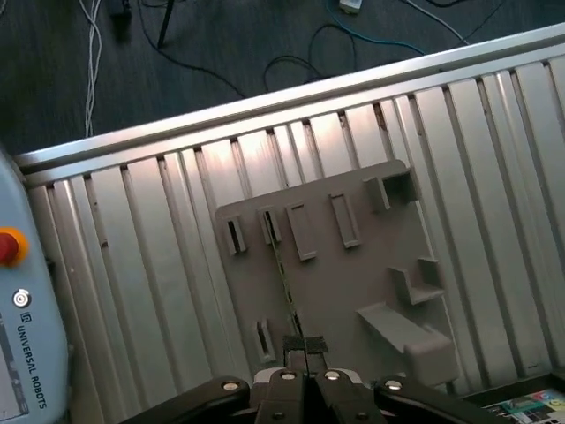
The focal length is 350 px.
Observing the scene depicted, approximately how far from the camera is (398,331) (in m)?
0.275

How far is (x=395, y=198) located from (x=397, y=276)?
0.082 meters

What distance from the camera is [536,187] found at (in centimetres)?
38.1

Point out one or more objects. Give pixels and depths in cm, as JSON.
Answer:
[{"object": "grey tray", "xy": [353, 292], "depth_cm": 36.5}]

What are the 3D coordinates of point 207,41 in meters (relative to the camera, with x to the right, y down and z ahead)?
(-0.253, -0.606, 1.202)

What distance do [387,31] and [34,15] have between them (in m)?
1.223

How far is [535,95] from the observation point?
384 mm

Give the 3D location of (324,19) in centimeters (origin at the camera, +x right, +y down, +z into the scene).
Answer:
(15.3, -69.3, 121.9)

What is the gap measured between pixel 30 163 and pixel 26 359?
7.62 inches

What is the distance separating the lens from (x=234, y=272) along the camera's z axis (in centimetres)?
36.3

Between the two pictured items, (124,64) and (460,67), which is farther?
(124,64)

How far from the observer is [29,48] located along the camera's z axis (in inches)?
46.84

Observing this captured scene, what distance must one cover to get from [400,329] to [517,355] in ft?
0.650

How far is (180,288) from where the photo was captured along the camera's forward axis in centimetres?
36.5

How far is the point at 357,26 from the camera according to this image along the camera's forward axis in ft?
4.021

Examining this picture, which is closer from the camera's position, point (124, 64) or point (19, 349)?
point (19, 349)

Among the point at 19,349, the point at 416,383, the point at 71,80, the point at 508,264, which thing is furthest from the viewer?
the point at 71,80

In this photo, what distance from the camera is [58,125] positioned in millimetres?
1184
